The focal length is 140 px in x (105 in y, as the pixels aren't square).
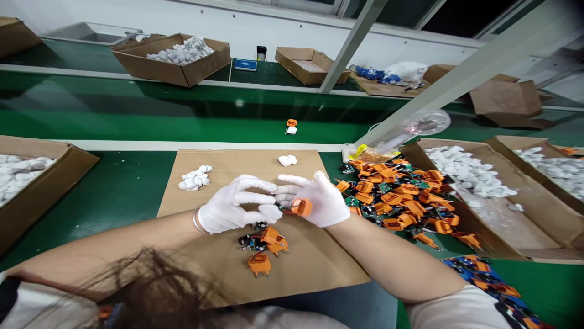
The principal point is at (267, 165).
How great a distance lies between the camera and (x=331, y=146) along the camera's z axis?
17.85 inches

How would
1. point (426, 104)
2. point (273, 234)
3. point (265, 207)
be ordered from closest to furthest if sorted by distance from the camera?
point (265, 207)
point (273, 234)
point (426, 104)

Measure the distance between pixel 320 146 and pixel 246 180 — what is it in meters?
0.308

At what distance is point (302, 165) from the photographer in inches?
15.43

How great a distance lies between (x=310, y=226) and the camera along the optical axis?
30.2cm

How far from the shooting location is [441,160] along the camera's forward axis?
44.3cm

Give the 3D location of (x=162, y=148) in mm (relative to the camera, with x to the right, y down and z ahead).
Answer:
(-269, -59, 373)

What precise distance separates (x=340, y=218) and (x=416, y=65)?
1.242 meters

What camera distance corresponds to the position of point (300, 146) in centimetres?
43.1

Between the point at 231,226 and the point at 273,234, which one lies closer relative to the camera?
the point at 231,226

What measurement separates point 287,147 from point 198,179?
0.256 meters

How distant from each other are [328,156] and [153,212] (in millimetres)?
457

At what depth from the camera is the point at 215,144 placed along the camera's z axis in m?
0.394

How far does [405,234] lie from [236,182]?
0.409 metres

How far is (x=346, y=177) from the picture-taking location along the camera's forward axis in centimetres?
39.5

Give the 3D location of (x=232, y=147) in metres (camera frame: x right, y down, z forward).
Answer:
(-0.094, -0.066, 0.396)

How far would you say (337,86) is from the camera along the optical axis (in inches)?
28.73

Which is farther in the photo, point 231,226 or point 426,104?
point 426,104

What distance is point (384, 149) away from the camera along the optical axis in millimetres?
353

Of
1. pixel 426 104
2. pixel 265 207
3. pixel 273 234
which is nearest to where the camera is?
pixel 265 207

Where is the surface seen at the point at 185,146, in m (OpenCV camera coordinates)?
(-0.215, -0.065, 0.380)

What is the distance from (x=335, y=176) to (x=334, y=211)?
7.05 inches
